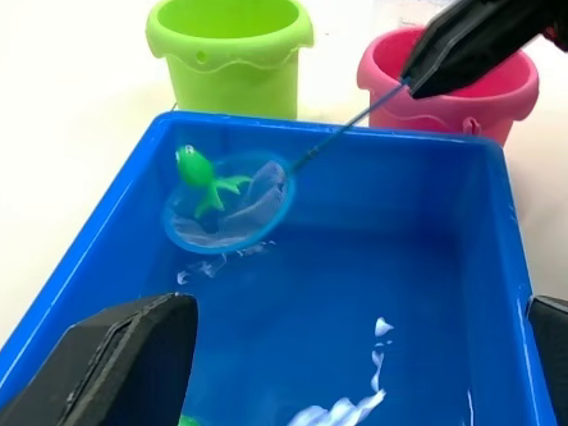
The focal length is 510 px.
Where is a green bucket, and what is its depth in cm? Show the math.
Pixel: (219, 77)
Edges: (149, 41), (298, 55)
Size in pixels = √((298 - 149)² + (55 - 41)²) = 150 px
Real size ≈ 9.2 cm
Depth = focal length · real size / size in pixels = 510 · 9.2 / 150 = 31.3 cm
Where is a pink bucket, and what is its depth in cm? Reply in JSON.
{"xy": [484, 109], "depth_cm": 27.2}
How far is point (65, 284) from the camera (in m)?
0.195
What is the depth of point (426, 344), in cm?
25.1
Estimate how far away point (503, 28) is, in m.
0.212
